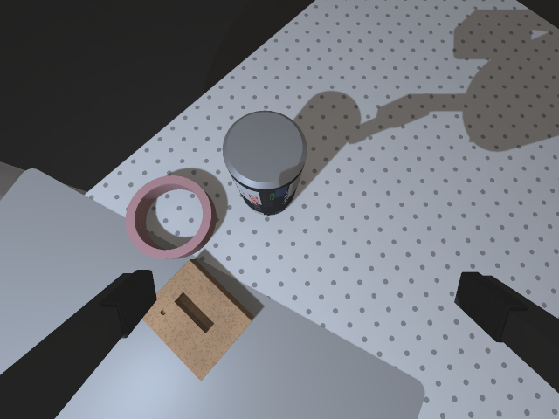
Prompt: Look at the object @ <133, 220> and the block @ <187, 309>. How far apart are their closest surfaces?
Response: 7 millimetres

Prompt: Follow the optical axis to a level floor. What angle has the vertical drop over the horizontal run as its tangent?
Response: 78°

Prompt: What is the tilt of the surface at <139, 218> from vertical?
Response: 1°

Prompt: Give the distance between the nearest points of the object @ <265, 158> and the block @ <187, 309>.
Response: 88 millimetres

